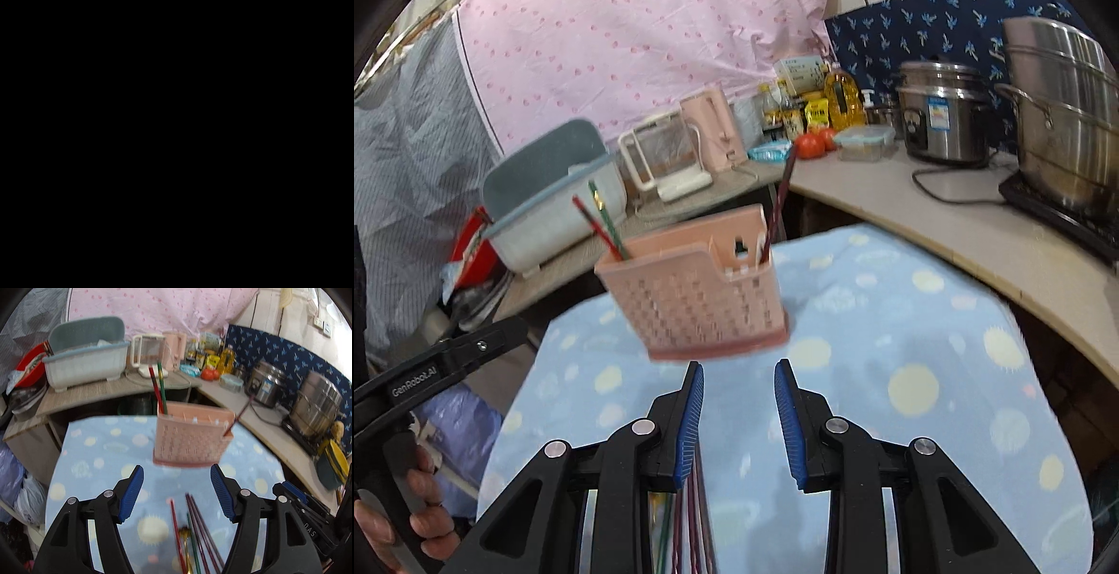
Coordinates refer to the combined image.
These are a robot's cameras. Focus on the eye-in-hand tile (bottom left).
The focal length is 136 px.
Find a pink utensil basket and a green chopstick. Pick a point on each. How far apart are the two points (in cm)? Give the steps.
Pink utensil basket: pixel (188, 439), depth ≈ 28.6 cm
Green chopstick: pixel (162, 386), depth ≈ 27.9 cm
Gap in the image plane ≈ 12.7 cm
Depth gap = 28.6 - 27.9 = 0.7 cm
Total distance = √(gap in the image plane² + depth gap²) = √(12.7² + 0.7²) = 12.7 cm
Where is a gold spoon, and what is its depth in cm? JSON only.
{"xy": [184, 531], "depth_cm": 20.8}
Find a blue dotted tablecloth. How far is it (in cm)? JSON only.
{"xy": [99, 454], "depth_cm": 32.0}
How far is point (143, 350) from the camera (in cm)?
75.5
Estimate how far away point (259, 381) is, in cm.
66.1
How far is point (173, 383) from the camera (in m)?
0.619
